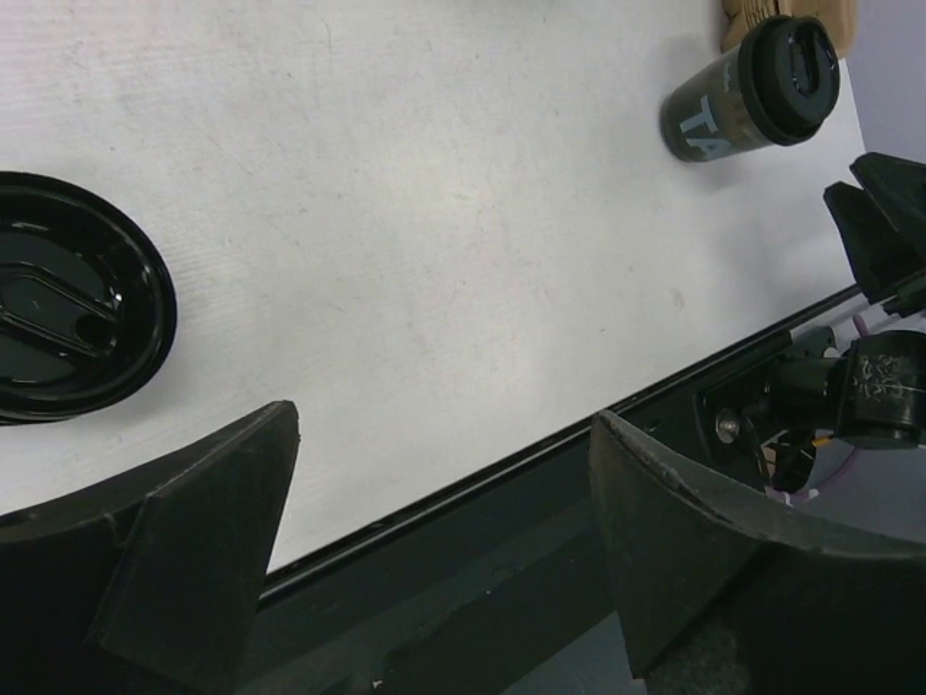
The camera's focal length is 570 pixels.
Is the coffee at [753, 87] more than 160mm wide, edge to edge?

No

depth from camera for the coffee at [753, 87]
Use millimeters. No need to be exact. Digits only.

378

